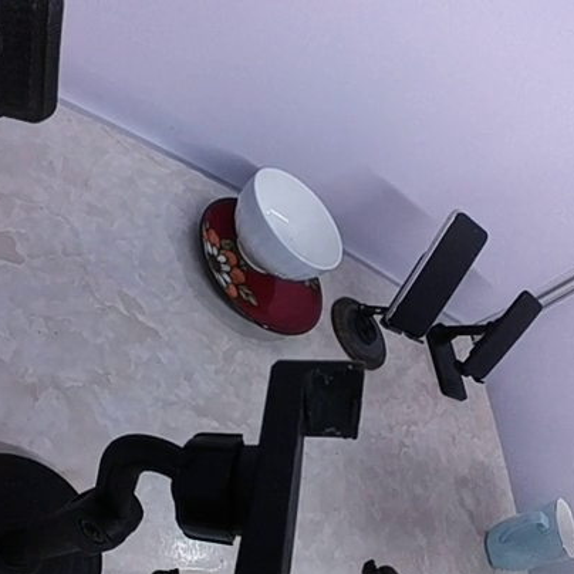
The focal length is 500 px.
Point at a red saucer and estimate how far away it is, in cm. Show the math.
Position in the image: (283, 306)
Opposite edges: (200, 221), (312, 329)
Apparent size = √((312 - 200)² + (329 - 221)²) = 156 px
True size ≈ 15.2 cm
Distance = focal length × true size / apparent size = 500 × 15.2 / 156 = 48.7 cm
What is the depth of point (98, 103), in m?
0.459
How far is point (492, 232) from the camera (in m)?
0.687
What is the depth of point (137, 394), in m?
0.351
